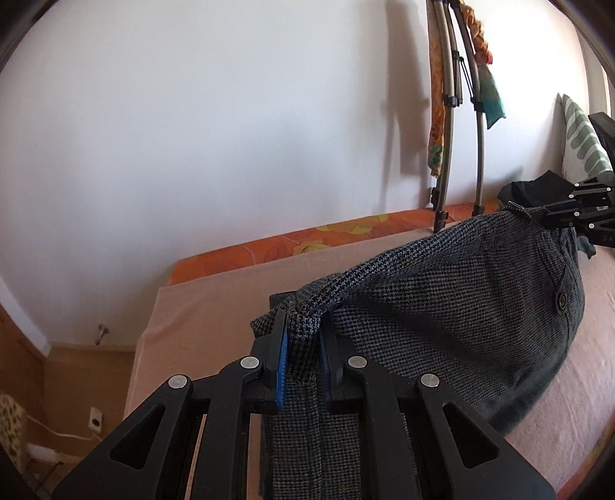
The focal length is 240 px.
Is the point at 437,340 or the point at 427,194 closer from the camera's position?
the point at 437,340

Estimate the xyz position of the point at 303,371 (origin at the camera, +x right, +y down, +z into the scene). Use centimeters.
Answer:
(0.0, 5.7, 10.7)

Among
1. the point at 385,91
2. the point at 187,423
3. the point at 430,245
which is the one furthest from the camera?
the point at 385,91

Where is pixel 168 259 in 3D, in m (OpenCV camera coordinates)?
(-0.267, 0.005, 0.406)

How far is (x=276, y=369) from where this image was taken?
2.85 inches

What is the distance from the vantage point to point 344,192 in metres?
0.403

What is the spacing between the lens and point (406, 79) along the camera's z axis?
276 mm

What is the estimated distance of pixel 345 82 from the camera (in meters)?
0.275

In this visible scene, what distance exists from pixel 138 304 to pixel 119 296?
5.5 cm

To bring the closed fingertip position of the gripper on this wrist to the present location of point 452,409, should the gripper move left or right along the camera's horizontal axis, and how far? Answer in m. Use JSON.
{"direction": "right", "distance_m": 0.046}

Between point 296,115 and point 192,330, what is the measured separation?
13.21 inches

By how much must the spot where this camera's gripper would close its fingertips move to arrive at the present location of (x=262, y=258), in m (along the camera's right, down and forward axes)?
(-0.071, -0.032, 0.263)

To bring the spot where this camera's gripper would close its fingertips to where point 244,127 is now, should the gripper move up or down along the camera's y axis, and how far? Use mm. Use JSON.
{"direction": "up", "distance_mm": 219}

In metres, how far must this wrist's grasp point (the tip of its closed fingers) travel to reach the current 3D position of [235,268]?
0.277

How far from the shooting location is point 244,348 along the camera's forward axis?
25.1 cm

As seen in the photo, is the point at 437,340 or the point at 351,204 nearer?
the point at 437,340

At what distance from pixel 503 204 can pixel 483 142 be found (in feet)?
0.711

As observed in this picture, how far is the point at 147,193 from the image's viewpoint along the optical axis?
0.315 meters

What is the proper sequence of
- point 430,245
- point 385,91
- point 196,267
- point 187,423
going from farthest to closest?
1. point 196,267
2. point 385,91
3. point 430,245
4. point 187,423

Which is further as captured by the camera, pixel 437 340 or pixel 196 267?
pixel 196 267

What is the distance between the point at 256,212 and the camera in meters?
0.391

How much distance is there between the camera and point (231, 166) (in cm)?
32.8

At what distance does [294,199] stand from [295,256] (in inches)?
3.84

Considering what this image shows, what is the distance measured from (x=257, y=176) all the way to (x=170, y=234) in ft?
0.617

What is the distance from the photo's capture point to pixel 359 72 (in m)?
0.267

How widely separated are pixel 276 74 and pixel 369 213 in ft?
0.988

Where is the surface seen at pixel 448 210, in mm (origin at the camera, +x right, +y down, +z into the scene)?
(314, -101, 439)
